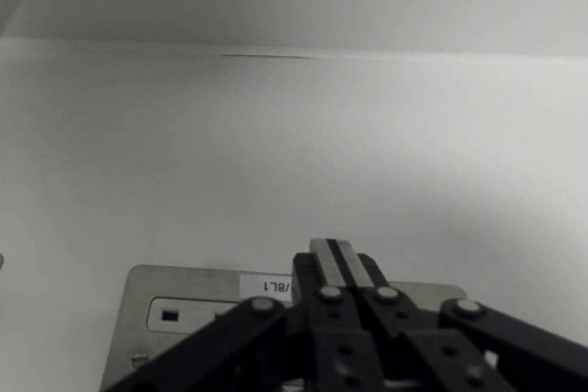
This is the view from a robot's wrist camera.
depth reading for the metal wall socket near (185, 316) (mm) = 199
